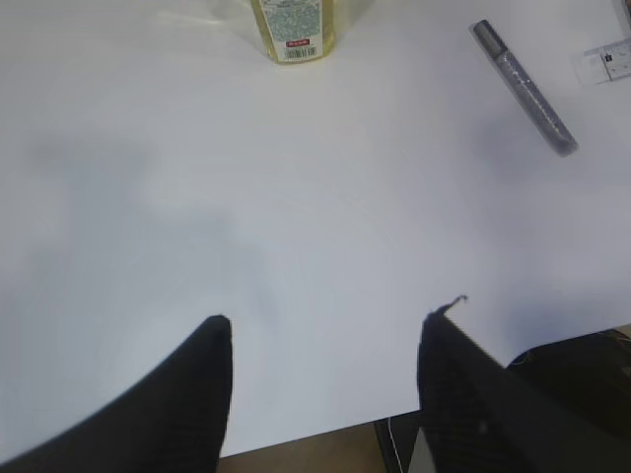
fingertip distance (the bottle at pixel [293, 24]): 11.2 inches.
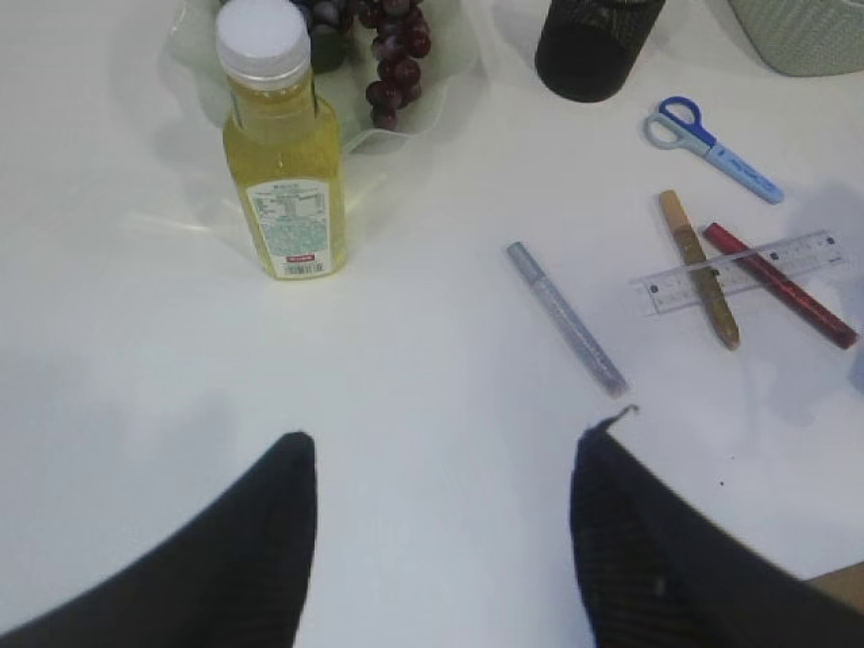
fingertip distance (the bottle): 9.8 inches.
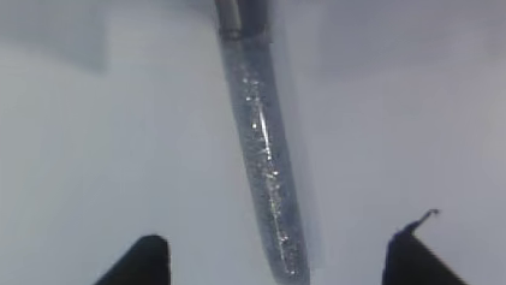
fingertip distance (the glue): 2.8 inches.
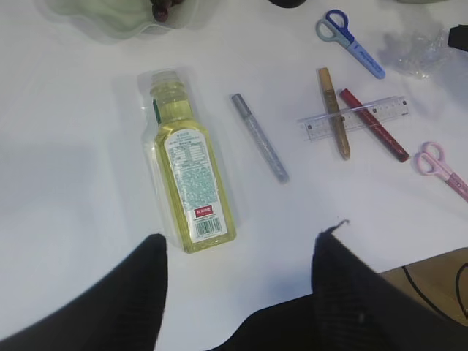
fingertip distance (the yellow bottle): 10.2 inches.
